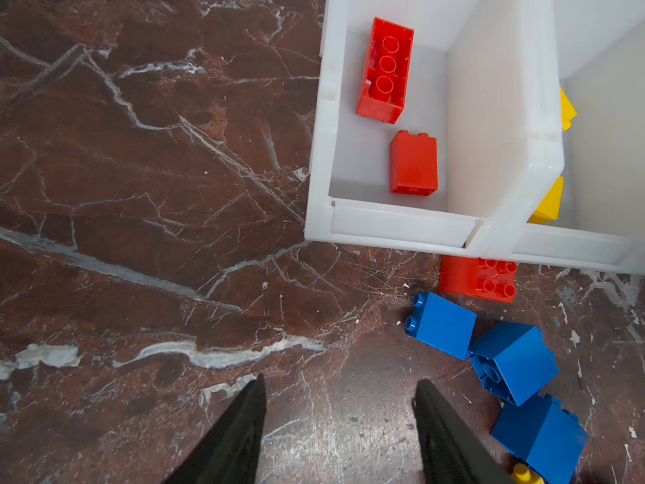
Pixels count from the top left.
Q1. The distance from the gripper fingertips to the blue lego at pixel x=511, y=358 is what? No need to be exact. Don't use digits.
A1. Fourteen centimetres.

Q2. Tell me whether the hand should shift up or down, as the wrist camera sees it, to point at the small red lego at pixel x=412, y=148.
A2. Up.

Q3. Looking down from my wrist, is the small red lego at pixel x=412, y=148 off to my left? (yes/no)
A3. No.

Q4. Exercise: find the lateral displacement from the fingertips to the blue brick at pixel x=538, y=430. No need to be exact. Don't use digits.
A4. Thirteen centimetres to the right.

Q5. How far should I advance the hand so its fingertips are level with the blue brick at pixel x=538, y=430? No need to be exact. Don't use digits.
A5. Four centimetres.

